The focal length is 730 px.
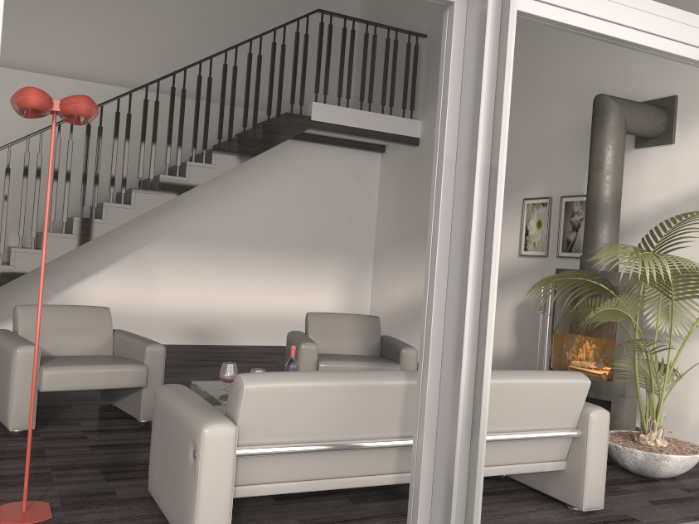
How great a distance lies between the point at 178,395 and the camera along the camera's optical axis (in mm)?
3203

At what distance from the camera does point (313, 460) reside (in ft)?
10.1

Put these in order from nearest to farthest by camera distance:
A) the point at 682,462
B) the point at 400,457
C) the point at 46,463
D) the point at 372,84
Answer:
the point at 400,457
the point at 46,463
the point at 682,462
the point at 372,84

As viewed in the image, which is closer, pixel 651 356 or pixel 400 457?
pixel 400 457

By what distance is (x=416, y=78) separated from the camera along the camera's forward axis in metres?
9.43

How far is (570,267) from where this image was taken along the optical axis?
266 inches

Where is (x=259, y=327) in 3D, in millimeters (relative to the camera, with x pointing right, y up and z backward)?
(-1149, -835, -9456)

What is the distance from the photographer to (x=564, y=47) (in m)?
7.00

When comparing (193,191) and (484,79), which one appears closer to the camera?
(484,79)

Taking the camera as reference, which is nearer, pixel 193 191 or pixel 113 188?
pixel 113 188

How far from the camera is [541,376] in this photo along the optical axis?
349 cm

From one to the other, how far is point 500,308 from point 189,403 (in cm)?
507

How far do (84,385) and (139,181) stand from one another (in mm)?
3669

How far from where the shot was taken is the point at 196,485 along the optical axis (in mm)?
2763

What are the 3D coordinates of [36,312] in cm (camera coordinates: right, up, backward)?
(-214, -35, -505)

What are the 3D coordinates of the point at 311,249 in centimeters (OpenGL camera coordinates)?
(-50, 16, -974)

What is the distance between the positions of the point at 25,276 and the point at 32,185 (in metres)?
1.02

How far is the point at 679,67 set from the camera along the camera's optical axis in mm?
5796

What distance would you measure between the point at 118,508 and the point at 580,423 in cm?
223

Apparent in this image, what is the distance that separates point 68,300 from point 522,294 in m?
5.06

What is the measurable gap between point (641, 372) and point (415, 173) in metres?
5.17

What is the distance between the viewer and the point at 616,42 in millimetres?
3031

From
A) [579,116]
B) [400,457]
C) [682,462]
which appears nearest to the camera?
[400,457]
